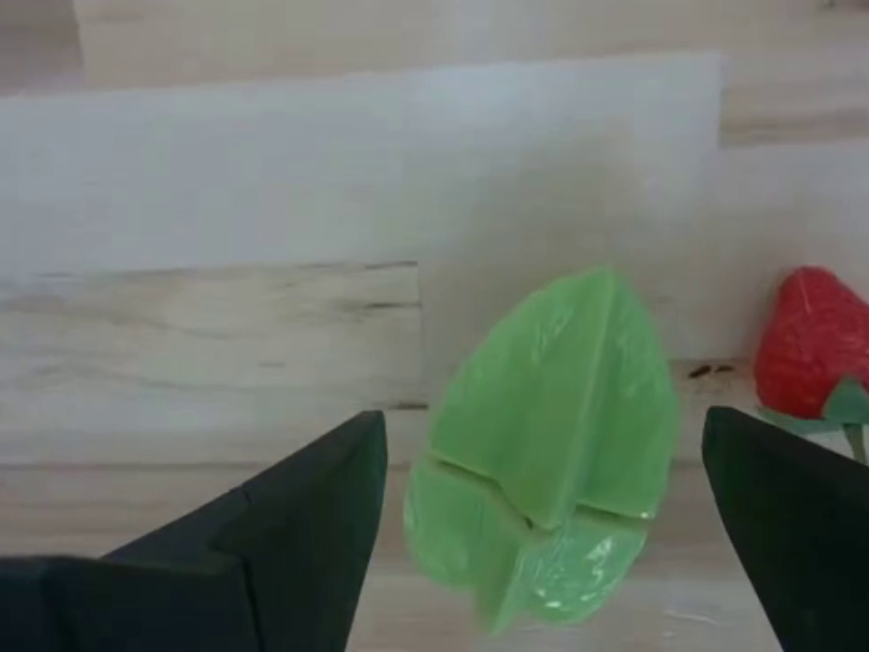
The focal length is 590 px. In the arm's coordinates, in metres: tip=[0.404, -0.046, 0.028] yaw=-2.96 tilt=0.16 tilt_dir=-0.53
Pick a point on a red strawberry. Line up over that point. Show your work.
Red strawberry: at (833, 341)
Spot straight below the gripper: (548, 430)
Offset right in the picture ≈ 0.055 m
Offset up in the picture ≈ 0.014 m
Picture right, in the arm's axes = (cos(yaw), sin(yaw)) = (cos(-2.96), sin(-2.96)) = (-0.984, -0.181)
Picture up, in the arm's axes = (-sin(yaw), cos(yaw)) = (0.181, -0.984)
Move = offset right × picture right + offset up × picture up = 0.055 × (-0.984, -0.181) + 0.014 × (0.181, -0.984) = (-0.052, -0.024) m
Target = tip + move = (0.404, -0.046) + (-0.052, -0.024) = (0.352, -0.070) m
Length of the move = √((-0.052)² + (-0.024)²) = 0.057 m
Lined up before moving (within 0.02 m)? 0.057 ≥ 0.02, so no
